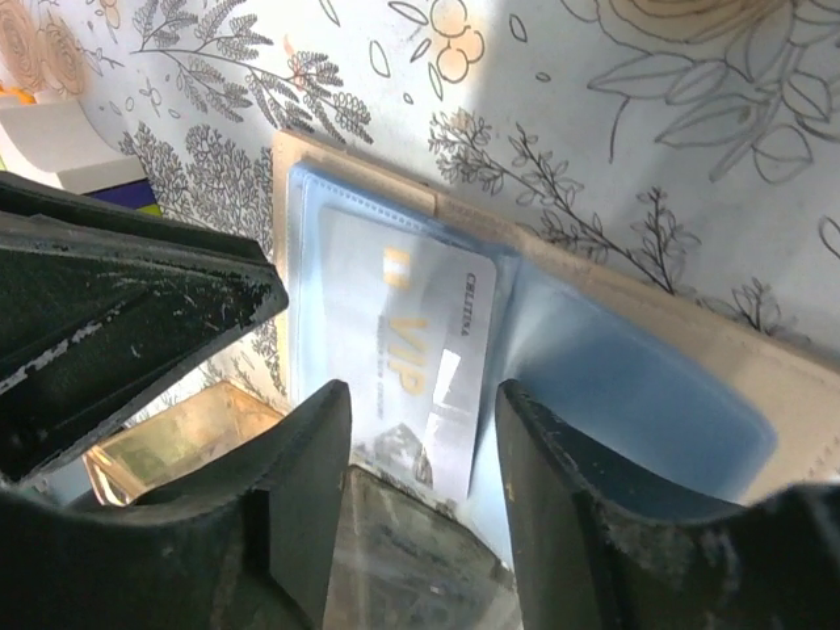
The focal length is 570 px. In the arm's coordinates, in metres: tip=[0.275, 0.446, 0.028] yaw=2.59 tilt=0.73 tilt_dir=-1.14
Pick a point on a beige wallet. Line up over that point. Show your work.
Beige wallet: pixel (819, 406)
Going straight down, the gripper lands at: (452, 367)
Offset right in the picture: about 0.083 m
Offset up in the picture: about 0.019 m, ignoring height (the point only appears below the landing spot because of the viewpoint)
Picture right, in the arm's axes = (cos(yaw), sin(yaw)) = (cos(2.59), sin(2.59)) = (-0.852, 0.524)
Picture up, in the arm's axes = (-sin(yaw), cos(yaw)) = (-0.524, -0.852)
Move = offset right * picture right + offset up * picture up = 0.083 * (-0.852, 0.524) + 0.019 * (-0.524, -0.852) = (-0.081, 0.027) m
Goal = tip + move = (0.275, 0.446) + (-0.081, 0.027) = (0.194, 0.473) m
Distance to move = sqrt((-0.081)^2 + 0.027^2) = 0.085 m
Lined up before the move (within 0.02 m)? 0.085 >= 0.02, so no
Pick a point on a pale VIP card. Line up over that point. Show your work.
Pale VIP card: pixel (410, 285)
Going straight down, the gripper lands at: (452, 367)
Offset right in the picture: about -0.014 m
Offset up in the picture: about 0.022 m
Picture right, in the arm's axes = (cos(yaw), sin(yaw)) = (cos(2.59), sin(2.59)) = (-0.852, 0.524)
Picture up, in the arm's axes = (-sin(yaw), cos(yaw)) = (-0.524, -0.852)
Move = offset right * picture right + offset up * picture up = -0.014 * (-0.852, 0.524) + 0.022 * (-0.524, -0.852) = (0.000, -0.026) m
Goal = tip + move = (0.275, 0.446) + (0.000, -0.026) = (0.275, 0.420) m
Distance to move = sqrt(0.000^2 + (-0.026)^2) = 0.026 m
Lined up before the move (within 0.02 m)? 0.026 >= 0.02, so no
